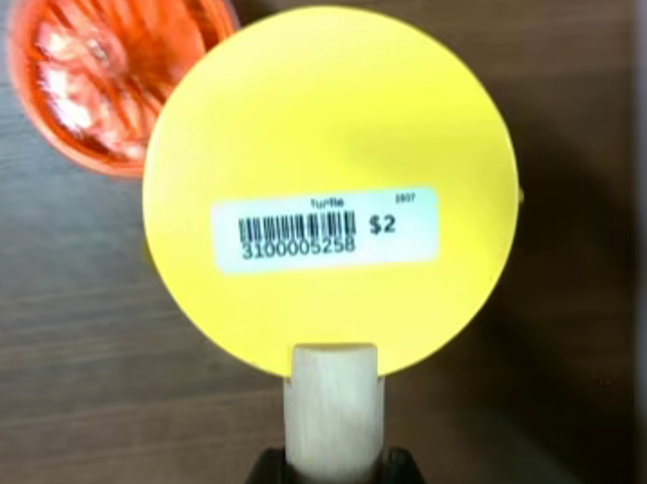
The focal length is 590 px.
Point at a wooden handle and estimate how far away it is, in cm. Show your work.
Position in the image: (333, 389)
Edge pixels: (293, 469), (376, 469)
Span in pixels = 376 - 293 = 83 px
Real span: about 1.2 cm
Depth = focal length * real span / span in pixels = 590 * 1.2 / 83 = 8.5 cm
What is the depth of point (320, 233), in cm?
7.8
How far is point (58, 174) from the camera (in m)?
0.16
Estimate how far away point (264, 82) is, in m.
0.07
